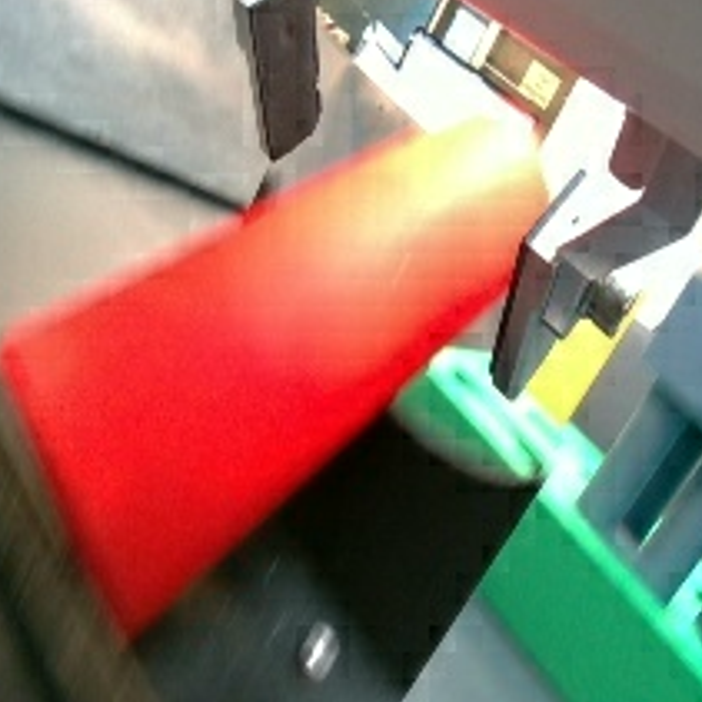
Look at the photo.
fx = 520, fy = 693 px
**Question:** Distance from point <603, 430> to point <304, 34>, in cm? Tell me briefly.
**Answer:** Just about 46.7 centimetres.

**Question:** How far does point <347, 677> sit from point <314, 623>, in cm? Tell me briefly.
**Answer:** 1.5 centimetres or so.

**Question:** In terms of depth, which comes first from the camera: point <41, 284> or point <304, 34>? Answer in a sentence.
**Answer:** Point <304, 34> is nearer the lens.

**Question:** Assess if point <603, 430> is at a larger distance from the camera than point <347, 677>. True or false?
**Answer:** true

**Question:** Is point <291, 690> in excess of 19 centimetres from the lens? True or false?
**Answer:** false

